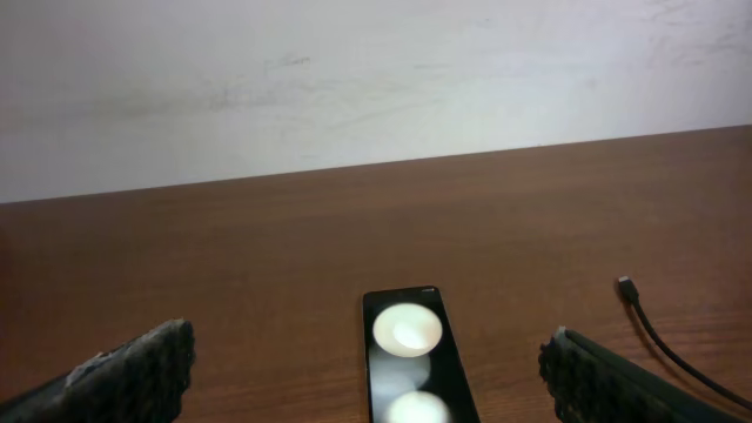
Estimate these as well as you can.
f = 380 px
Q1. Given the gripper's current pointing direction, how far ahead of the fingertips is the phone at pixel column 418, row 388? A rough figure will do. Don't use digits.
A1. one hundred eighteen millimetres

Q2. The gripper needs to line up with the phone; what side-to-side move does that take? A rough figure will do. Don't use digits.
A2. right thirty-one millimetres

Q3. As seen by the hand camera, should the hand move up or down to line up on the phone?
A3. down

